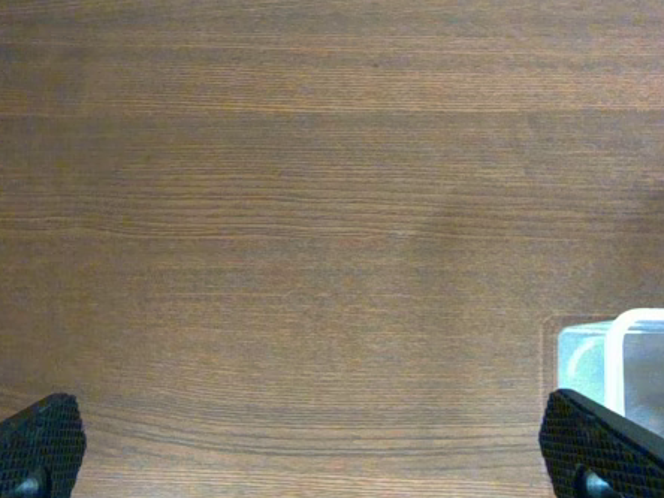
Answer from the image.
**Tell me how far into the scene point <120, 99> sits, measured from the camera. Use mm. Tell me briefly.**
Point <120, 99> is at a depth of 411 millimetres.

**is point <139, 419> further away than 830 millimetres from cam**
No

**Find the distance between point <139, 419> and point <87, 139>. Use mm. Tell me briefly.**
The 3D distance between point <139, 419> and point <87, 139> comes to 236 millimetres.

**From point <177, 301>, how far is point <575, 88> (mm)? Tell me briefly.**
Point <575, 88> lies at a distance from point <177, 301> of about 363 millimetres.

